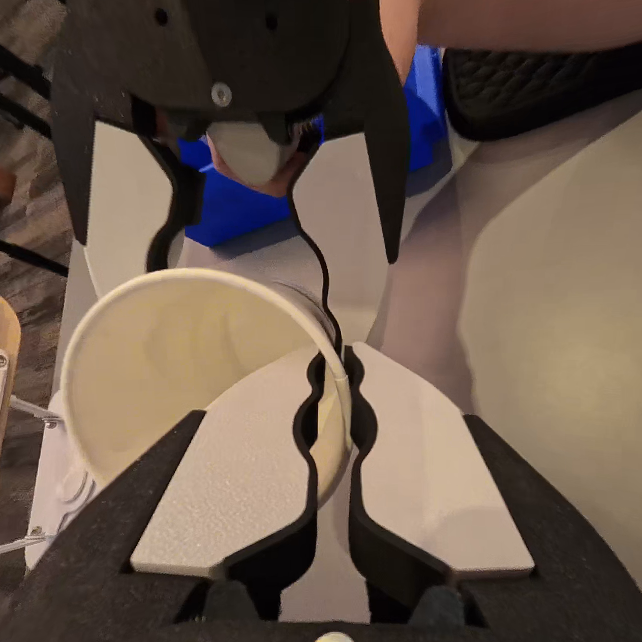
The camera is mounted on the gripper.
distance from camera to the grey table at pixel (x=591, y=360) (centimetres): 26
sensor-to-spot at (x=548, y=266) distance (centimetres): 30
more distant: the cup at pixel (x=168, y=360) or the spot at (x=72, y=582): cup at pixel (x=168, y=360)
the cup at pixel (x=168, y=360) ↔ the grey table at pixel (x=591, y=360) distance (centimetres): 26
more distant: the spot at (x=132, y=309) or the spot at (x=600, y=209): spot at (x=600, y=209)
